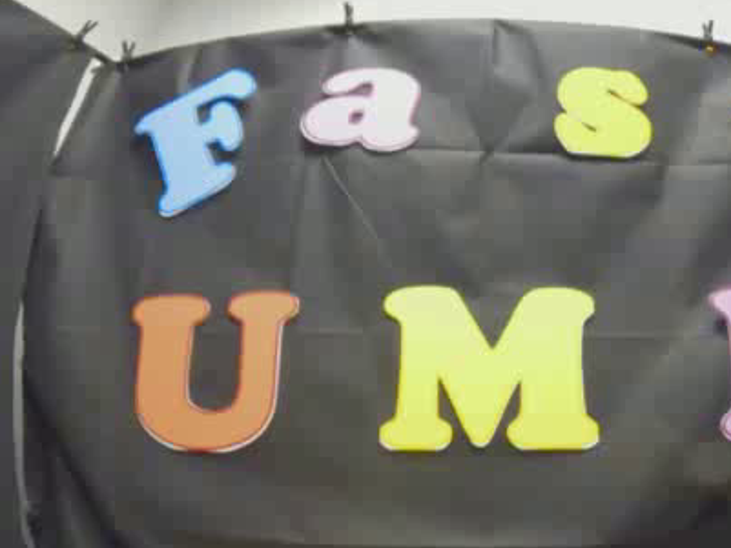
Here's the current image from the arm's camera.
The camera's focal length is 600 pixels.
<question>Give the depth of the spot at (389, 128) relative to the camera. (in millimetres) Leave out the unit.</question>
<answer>1101</answer>
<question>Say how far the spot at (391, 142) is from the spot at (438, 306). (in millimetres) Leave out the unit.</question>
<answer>374</answer>
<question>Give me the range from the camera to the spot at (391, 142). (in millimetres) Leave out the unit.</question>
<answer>1087</answer>
